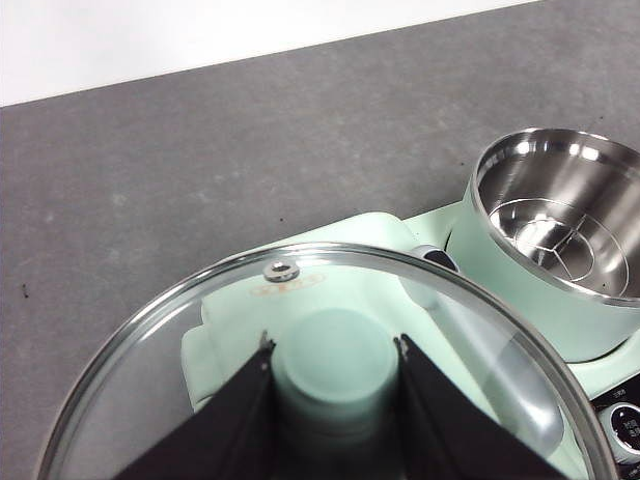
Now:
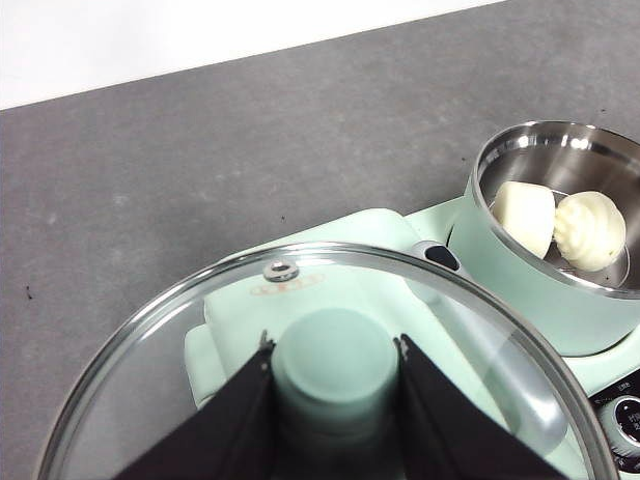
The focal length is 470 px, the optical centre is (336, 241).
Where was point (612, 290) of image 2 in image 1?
[609, 297]
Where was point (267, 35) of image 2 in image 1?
[267, 37]
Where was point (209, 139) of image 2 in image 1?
[208, 140]
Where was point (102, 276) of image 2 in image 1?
[99, 275]
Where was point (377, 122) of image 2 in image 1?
[376, 126]
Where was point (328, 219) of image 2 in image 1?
[326, 222]
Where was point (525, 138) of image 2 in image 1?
[524, 144]
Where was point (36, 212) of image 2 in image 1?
[34, 210]
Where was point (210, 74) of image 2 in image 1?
[210, 75]
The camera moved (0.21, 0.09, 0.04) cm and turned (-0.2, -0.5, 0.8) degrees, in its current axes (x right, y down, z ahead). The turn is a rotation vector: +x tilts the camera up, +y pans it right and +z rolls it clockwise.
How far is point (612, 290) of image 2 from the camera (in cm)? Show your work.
In image 1: (609, 297)
Lens distortion: small
Corrected for the turn = (609, 297) rotated by (0.2, 0.5, -0.8) degrees = (615, 292)
Shift in x = 615 - 612 = 3 px, too small to triangulate
Estimated depth: about 27.4 cm
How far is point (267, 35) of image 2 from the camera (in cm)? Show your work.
In image 1: (267, 37)
Lens distortion: small
Corrected for the turn = (267, 37) rotated by (0.2, 0.5, -0.8) degrees = (268, 36)
Shift in x = 268 - 267 = 1 px, too small to triangulate
Estimated depth: about 63.6 cm
